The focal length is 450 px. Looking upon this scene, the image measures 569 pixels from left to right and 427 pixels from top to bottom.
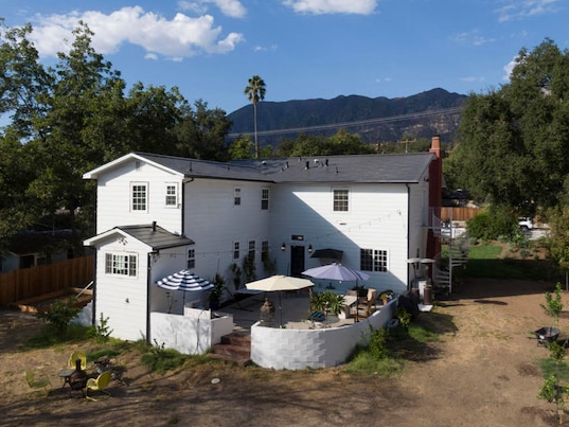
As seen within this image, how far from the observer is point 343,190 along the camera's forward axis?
2393cm

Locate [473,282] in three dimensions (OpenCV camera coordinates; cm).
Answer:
(1156, 421, 2847)

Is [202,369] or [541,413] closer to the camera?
[541,413]

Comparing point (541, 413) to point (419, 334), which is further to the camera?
point (419, 334)

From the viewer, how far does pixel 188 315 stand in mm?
17193

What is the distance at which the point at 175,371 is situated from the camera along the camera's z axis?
14999mm

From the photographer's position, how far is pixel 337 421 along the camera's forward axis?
11.7 metres

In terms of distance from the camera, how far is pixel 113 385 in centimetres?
1408

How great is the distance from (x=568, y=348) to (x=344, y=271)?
822 centimetres

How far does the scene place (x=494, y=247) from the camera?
141ft

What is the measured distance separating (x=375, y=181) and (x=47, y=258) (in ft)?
70.1

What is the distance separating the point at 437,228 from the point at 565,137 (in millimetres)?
10063

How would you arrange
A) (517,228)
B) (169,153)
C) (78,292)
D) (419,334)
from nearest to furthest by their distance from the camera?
(419,334)
(78,292)
(169,153)
(517,228)

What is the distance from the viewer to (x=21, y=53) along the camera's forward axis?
29.3 m

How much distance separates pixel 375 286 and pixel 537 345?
7687 mm

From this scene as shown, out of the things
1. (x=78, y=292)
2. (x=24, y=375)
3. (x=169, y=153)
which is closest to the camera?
(x=24, y=375)

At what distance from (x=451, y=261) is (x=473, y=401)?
13.7 meters

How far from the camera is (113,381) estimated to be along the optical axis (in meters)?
14.3

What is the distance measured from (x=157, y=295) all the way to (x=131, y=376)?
3.65 metres

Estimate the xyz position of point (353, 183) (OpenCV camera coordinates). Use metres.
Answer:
(3.54, -1.54, 23.51)

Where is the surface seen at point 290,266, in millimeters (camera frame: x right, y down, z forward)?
(339, 2926, 25231)

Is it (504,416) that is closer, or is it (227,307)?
(504,416)

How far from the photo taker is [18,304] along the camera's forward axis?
75.7 ft
